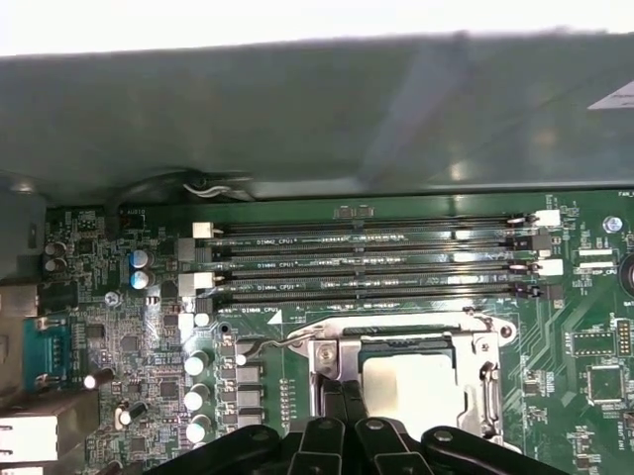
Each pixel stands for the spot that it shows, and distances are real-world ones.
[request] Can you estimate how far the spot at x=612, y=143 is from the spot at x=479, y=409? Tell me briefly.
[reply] ~117 mm
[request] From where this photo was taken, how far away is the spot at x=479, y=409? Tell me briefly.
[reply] 168 mm, roughly.
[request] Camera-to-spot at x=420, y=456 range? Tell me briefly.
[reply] Somewhere near 90 mm.
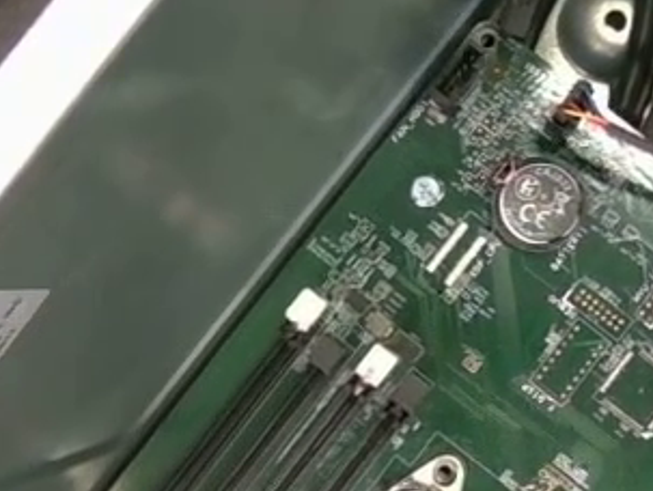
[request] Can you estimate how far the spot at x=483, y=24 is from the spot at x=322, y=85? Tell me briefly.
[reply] ~74 mm
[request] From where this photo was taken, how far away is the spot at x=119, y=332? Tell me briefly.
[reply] 155 mm, roughly.
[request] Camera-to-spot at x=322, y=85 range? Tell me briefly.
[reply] Somewhere near 157 mm.
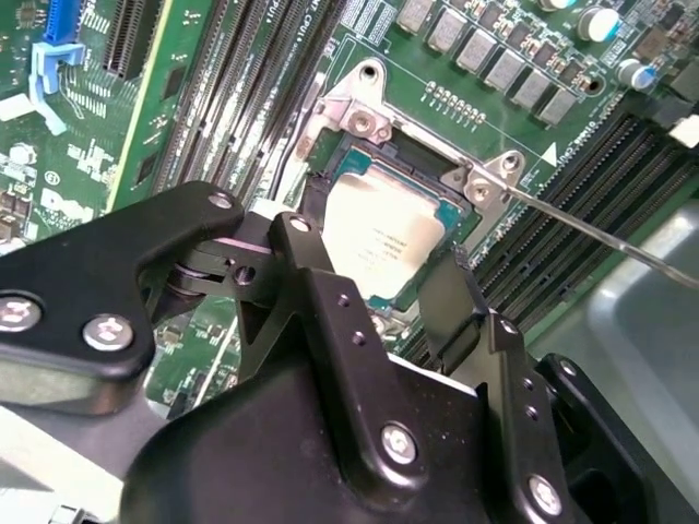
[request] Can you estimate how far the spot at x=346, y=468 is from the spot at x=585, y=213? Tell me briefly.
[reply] ~134 mm
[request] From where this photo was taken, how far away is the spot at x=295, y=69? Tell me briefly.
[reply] 132 mm, roughly.
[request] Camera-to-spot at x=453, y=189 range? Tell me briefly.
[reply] Somewhere near 150 mm.
